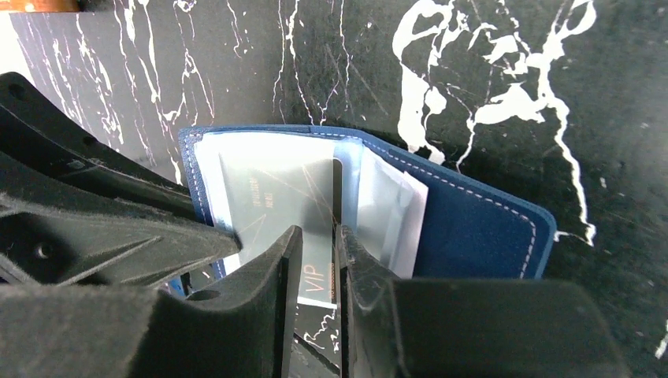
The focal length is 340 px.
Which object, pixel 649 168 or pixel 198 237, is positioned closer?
pixel 649 168

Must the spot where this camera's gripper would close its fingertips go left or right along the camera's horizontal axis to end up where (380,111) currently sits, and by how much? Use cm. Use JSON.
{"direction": "right", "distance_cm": 2.6}

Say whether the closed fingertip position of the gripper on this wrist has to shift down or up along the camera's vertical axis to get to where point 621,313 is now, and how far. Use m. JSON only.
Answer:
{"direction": "down", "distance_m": 0.019}

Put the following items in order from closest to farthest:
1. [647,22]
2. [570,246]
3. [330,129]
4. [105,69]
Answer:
1. [647,22]
2. [570,246]
3. [330,129]
4. [105,69]

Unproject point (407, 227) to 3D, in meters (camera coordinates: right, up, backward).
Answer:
(0.028, -0.013, -0.132)

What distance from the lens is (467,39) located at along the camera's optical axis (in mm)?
102

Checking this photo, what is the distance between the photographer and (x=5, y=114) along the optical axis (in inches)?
5.40

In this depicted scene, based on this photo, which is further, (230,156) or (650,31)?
(230,156)

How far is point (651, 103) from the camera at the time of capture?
0.081 m

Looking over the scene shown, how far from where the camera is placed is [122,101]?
292mm

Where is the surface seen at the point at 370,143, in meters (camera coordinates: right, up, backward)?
(0.014, 0.019, -0.133)

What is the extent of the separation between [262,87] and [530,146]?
122mm

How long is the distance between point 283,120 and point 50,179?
0.100m

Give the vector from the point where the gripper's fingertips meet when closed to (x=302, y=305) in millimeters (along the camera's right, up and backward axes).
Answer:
(-14, -58, -77)

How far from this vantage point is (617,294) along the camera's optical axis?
10.2 centimetres

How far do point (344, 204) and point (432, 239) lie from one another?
39mm

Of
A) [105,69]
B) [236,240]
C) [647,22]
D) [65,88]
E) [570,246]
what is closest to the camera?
[647,22]

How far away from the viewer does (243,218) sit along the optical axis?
0.162 meters

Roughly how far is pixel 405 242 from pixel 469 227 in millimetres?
27

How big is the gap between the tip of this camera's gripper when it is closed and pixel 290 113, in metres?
0.058

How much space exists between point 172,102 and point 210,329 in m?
0.224

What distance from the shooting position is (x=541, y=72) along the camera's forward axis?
0.093 meters

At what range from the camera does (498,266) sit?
4.63 inches

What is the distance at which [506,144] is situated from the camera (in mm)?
106

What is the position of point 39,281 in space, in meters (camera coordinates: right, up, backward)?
(-0.123, -0.037, -0.141)

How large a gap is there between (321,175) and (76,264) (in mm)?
119

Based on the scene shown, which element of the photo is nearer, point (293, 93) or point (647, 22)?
point (647, 22)
